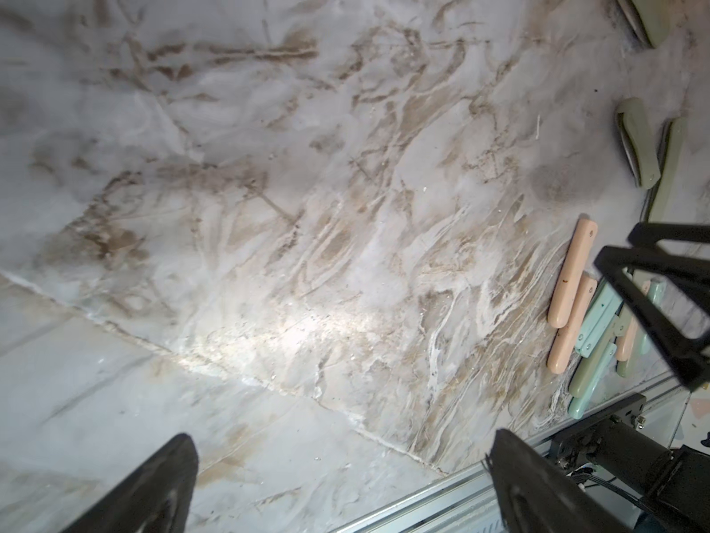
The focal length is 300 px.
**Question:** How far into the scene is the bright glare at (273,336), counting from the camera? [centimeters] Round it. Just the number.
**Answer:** 18

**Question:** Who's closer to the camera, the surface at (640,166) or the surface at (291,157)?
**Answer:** surface at (291,157)

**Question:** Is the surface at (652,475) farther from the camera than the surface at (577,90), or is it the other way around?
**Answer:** surface at (652,475)

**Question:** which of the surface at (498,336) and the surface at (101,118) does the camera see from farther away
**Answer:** surface at (498,336)

